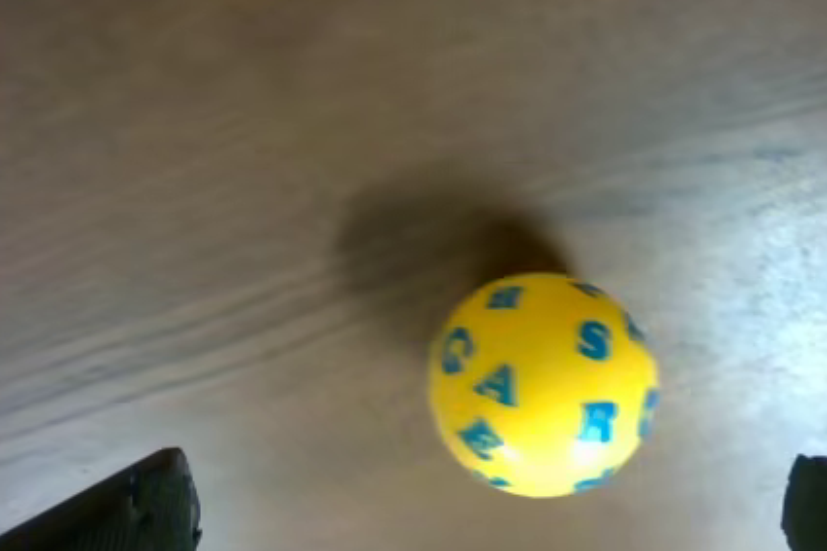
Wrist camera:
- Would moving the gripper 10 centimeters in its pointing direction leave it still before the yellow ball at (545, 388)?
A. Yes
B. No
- B.
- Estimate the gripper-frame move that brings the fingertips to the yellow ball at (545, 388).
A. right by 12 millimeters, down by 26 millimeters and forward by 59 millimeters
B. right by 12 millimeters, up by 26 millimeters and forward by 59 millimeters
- A.
